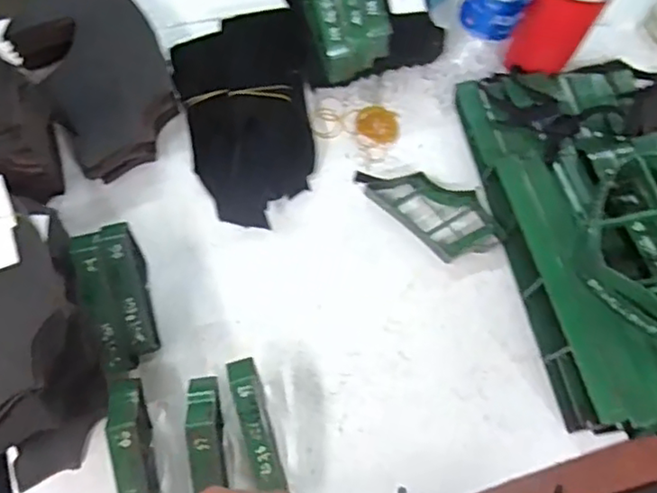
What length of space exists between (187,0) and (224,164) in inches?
13.47

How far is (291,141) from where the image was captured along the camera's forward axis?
87.2cm

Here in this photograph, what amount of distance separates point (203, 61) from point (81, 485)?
586mm

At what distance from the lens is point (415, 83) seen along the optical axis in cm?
96.0

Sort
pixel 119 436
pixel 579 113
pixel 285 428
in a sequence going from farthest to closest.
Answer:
pixel 579 113
pixel 285 428
pixel 119 436

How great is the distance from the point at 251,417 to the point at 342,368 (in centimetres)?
17.2

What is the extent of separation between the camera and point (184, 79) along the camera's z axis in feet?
2.989

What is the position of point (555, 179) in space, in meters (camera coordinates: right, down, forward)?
(0.312, -0.092, 0.857)

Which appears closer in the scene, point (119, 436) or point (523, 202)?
point (119, 436)

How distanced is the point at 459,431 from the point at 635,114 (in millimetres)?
532

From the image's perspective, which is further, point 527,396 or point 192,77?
point 192,77

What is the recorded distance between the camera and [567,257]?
0.788 m

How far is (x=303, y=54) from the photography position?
90.5 centimetres

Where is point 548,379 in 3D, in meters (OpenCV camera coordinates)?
(0.289, 0.175, 0.822)

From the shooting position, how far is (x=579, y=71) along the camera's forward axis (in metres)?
0.957

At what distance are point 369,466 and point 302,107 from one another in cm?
49.6

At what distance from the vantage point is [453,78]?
3.123 feet

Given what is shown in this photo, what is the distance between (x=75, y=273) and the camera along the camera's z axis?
0.733 metres

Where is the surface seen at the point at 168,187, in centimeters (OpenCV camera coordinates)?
(-23.0, -8.4, 90.0)

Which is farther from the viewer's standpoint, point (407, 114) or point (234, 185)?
point (407, 114)

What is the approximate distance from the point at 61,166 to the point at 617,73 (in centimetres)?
84.4

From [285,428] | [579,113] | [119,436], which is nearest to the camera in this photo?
[119,436]

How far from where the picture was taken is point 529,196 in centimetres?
81.7
